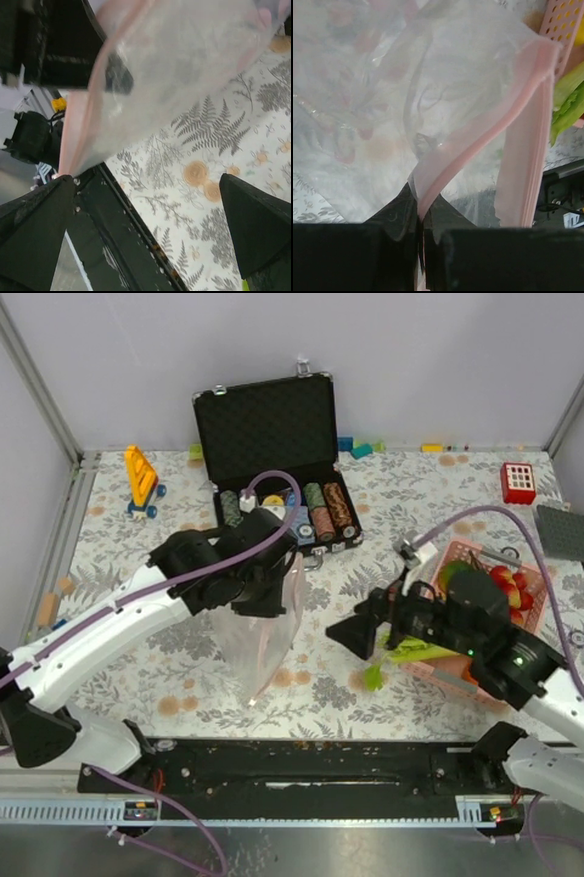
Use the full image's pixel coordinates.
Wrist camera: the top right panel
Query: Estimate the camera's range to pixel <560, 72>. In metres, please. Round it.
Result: Depth: 0.33 metres.
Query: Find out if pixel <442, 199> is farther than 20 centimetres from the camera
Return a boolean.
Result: False
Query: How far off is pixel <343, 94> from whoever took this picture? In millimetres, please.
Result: I'd say 331 millimetres.
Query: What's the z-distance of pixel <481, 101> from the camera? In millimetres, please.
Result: 385 millimetres or so.
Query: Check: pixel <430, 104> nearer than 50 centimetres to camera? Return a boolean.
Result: True
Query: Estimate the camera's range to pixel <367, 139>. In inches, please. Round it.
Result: It's about 14 inches away.
